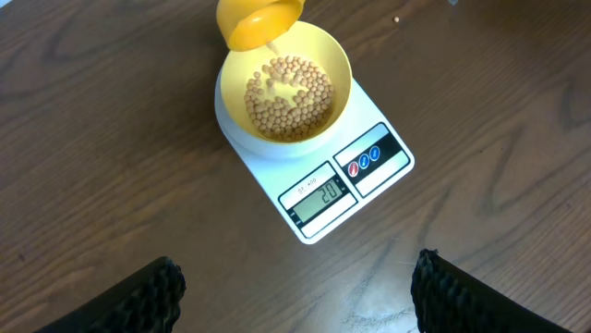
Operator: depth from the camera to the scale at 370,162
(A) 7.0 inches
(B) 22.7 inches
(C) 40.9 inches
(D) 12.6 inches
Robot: D
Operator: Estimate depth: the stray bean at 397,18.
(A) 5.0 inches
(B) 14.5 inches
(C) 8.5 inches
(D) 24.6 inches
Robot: B
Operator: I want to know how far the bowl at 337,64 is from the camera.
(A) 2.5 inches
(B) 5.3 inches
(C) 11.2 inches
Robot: C
